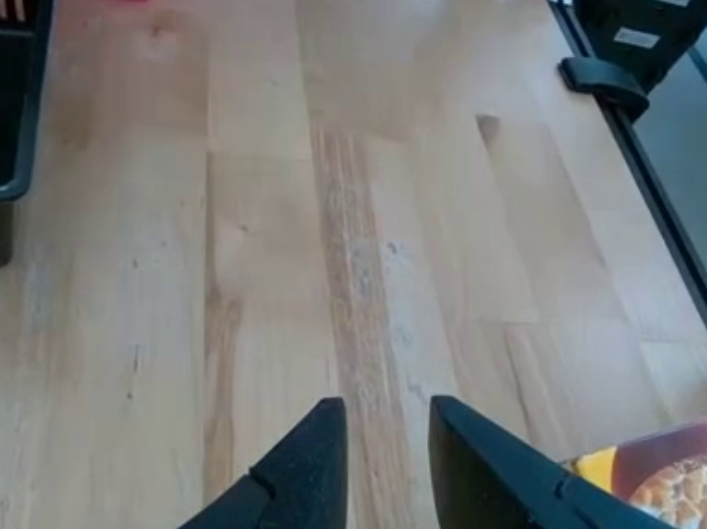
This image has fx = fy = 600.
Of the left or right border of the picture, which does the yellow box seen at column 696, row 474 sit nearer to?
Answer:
right
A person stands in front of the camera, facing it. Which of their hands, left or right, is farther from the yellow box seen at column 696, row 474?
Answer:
right
